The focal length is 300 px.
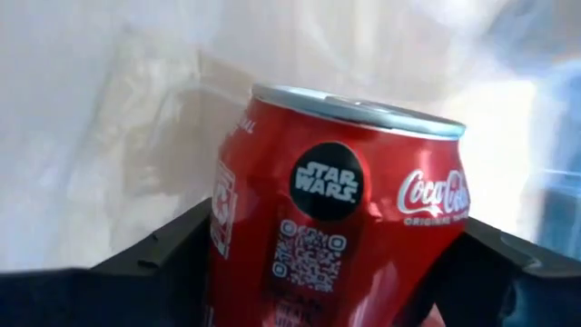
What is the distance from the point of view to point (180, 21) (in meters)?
0.137

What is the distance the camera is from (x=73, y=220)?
0.144 m

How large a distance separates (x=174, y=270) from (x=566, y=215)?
0.284 metres

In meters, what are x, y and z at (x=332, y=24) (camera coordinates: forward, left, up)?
(0.153, -0.022, 0.073)

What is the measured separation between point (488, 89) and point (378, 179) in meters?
0.172

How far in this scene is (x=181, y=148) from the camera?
149 millimetres

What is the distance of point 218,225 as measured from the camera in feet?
0.237

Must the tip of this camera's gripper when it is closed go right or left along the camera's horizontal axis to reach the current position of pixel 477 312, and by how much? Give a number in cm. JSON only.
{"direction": "right", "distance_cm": 3.5}

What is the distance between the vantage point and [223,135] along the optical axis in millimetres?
152

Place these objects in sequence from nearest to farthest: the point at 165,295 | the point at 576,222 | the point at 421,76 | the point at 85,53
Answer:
the point at 165,295
the point at 85,53
the point at 421,76
the point at 576,222

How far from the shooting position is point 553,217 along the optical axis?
219 millimetres

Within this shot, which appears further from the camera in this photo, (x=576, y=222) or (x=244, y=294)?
(x=576, y=222)

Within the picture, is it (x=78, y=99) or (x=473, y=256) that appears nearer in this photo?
(x=473, y=256)

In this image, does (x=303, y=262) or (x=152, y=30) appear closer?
(x=303, y=262)

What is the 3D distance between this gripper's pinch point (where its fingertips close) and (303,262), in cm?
4.7

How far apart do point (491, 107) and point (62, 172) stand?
24.6 cm

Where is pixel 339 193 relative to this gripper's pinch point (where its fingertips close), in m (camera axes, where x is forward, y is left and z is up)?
(-0.050, 0.000, 0.012)

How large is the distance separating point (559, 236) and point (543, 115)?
9.8cm

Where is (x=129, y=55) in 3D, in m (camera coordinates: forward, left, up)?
(0.135, 0.075, 0.050)

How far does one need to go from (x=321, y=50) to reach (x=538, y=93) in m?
0.154

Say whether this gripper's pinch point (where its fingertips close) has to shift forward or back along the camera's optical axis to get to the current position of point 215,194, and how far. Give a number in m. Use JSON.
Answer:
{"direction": "back", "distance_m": 0.035}

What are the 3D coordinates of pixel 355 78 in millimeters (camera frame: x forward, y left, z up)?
(162, -36, 47)

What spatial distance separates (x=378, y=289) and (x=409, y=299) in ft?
0.037

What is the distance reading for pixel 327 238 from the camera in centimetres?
6.1

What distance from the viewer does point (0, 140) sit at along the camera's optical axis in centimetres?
13.0

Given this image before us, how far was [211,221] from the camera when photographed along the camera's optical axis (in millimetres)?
78

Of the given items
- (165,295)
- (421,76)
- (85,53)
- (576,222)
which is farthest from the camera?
(576,222)
